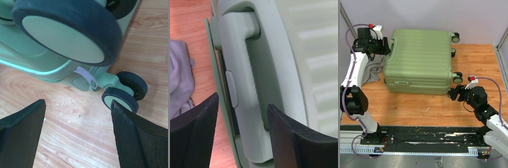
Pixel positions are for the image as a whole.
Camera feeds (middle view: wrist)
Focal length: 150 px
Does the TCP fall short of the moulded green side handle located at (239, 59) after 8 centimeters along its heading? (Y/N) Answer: N
